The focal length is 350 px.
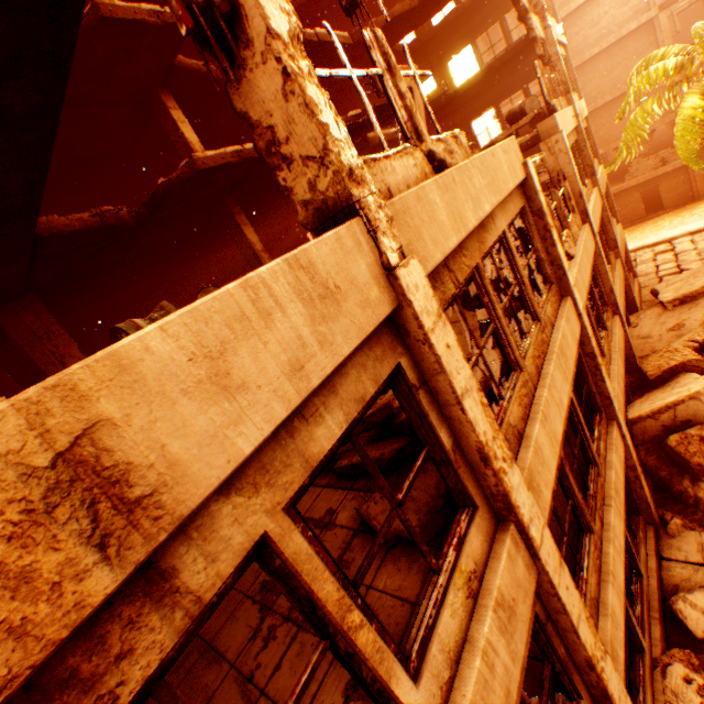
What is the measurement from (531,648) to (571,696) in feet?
3.46

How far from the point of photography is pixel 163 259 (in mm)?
12891

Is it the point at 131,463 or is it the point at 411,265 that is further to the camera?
the point at 411,265

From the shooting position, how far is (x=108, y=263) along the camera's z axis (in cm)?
1004

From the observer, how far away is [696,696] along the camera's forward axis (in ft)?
19.1

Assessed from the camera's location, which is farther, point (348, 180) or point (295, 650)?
point (295, 650)

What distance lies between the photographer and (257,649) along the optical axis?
11.6 ft

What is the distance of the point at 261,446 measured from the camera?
5.74ft

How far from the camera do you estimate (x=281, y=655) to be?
3.34 metres

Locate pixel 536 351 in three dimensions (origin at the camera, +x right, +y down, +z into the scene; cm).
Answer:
(264, -1, 504)

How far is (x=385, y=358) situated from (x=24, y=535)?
79.6 inches

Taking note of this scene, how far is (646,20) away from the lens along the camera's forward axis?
22.0 m

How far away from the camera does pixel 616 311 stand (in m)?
10.8

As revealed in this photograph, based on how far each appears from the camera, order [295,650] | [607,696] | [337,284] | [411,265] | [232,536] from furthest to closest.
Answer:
[607,696], [295,650], [411,265], [337,284], [232,536]

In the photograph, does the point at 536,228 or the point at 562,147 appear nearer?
the point at 536,228

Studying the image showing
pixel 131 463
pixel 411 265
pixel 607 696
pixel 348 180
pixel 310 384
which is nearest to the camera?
pixel 131 463

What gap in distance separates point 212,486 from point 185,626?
54 centimetres

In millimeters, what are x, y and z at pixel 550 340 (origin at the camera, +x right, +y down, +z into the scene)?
(3166, -184, 5613)

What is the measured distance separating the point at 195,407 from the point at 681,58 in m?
21.0

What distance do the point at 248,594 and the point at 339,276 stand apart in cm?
413

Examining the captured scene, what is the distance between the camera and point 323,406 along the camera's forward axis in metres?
2.08

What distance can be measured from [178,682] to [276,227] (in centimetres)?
2078

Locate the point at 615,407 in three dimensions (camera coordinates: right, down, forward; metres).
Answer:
(5.53, 1.17, 7.39)
